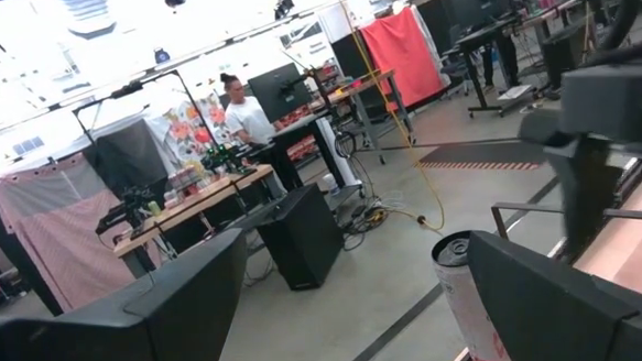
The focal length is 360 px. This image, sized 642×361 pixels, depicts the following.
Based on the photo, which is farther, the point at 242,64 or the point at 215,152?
the point at 242,64

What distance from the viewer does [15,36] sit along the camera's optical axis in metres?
3.719

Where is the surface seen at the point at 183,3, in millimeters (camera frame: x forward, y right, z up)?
(4285, -1651, 2121)

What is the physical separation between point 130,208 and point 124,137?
1.141m

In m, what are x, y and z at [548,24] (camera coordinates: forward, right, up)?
(4.520, 2.936, 2.007)

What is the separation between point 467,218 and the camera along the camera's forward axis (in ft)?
8.153

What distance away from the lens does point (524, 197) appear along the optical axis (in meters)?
2.388

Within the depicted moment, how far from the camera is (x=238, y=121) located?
3410 millimetres

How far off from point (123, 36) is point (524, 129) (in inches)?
189.40

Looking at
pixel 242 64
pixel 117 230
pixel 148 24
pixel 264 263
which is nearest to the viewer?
pixel 117 230

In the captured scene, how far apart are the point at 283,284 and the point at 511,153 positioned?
2264 millimetres

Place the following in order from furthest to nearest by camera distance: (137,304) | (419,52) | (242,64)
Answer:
1. (419,52)
2. (242,64)
3. (137,304)

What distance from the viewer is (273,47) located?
4.964 meters

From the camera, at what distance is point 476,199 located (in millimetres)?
2656

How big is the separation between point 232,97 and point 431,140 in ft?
8.107

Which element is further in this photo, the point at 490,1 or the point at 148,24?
the point at 148,24

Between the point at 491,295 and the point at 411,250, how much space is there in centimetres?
242.4

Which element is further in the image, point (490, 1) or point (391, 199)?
point (490, 1)

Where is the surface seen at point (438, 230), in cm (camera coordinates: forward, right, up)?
(248.3, 82.6, -35.1)

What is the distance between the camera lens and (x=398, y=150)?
4.707m

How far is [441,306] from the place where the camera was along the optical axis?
1.786m

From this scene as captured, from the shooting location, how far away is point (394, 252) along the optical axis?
2472 mm

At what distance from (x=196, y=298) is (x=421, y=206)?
3008 millimetres
